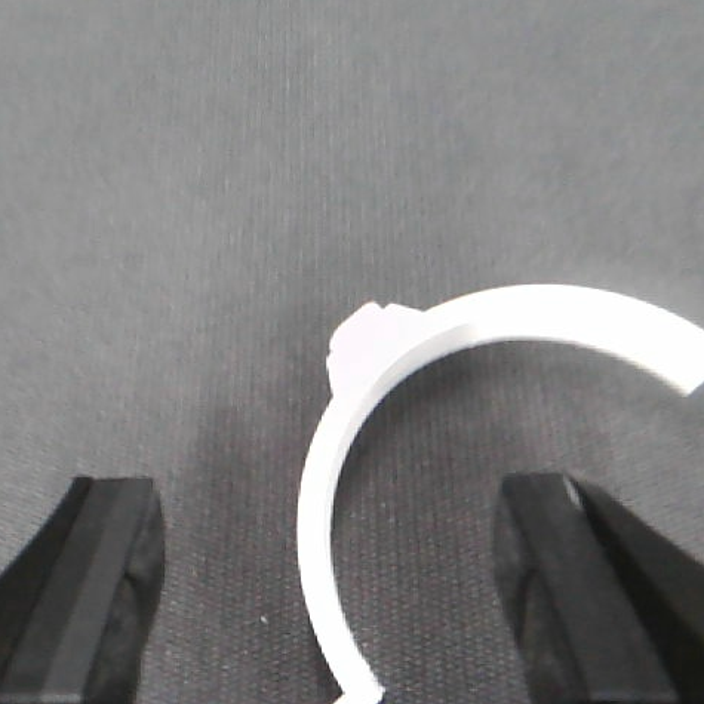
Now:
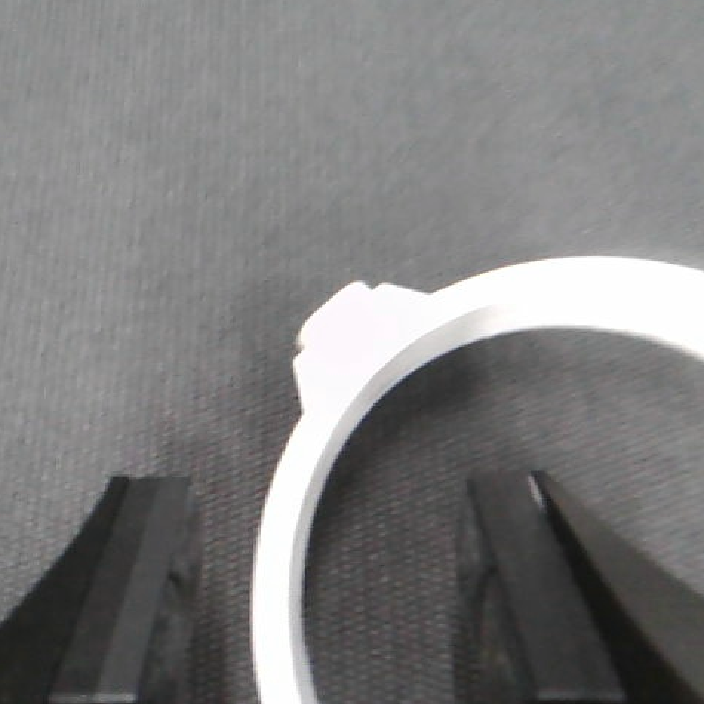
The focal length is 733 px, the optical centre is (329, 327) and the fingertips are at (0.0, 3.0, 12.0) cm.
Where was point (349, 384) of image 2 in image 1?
[365, 379]
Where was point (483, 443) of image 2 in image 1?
[467, 423]
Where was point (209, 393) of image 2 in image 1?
[262, 386]
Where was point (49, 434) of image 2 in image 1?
[144, 416]
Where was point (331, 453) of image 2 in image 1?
[351, 433]
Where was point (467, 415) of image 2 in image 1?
[455, 402]
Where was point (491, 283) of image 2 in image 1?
[471, 305]
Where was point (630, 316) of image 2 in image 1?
[576, 330]
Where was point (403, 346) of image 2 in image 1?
[404, 351]
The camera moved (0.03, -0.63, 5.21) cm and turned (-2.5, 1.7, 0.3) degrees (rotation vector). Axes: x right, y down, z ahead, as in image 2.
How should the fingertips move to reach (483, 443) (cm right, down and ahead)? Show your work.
In image 1: (467, 423)
Lens distortion: small
Without the rotation = (467, 423) rotated by (2.5, -1.7, -0.3) degrees = (444, 390)
Shift in y = 390 - 443 = -53 px
Pixels from centre = 390 - 327 = 63 px
Depth = (focal length * move down - pixels from centre * move ahead) / shift = (733 * (-0.63) - 63 * 5.21) / (-53) = (-461.79 - 328.23) / (-53) = -790.02 / (-53) = 14.9 cm
Right of the camera = (x - centre x) * depth / focal length = (483 - 329) * 14.9 / 733 = 3.1 cm
Down from the camera = (y - centre y) * depth / focal length = (443 - 327) * 14.9 / 733 = 2.4 cm
From the fingertips = (right, down, depth) - fingertips = (3.1, 2.4, 14.9) - (0.0, 3.0, 12.0) = (3.1, -0.6, 2.9) cm
Is that point where the fingertips would close? no
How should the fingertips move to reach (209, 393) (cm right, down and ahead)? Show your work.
In image 1: (262, 386)
Lens distortion: small
Without the rotation = (262, 386) rotated by (2.5, -1.7, -0.3) degrees = (240, 354)
Shift in y = 354 - 393 = -39 px
Pixels from centre = 354 - 327 = 27 px
Depth = (focal length * move down - pixels from centre * move ahead) / shift = (733 * (-0.63) - 27 * 5.21) / (-39) = (-461.79 - 140.67) / (-39) = -602.46 / (-39) = 15.4 cm
Right of the camera = (x - centre x) * depth / focal length = (209 - 329) * 15.4 / 733 = -2.5 cm
Down from the camera = (y - centre y) * depth / focal length = (393 - 327) * 15.4 / 733 = 1.4 cm
From the fingertips = (right, down, depth) - fingertips = (-2.5, 1.4, 15.4) - (0.0, 3.0, 12.0) = (-2.5, -1.6, 3.4) cm
Is that point where the fingertips would close? no
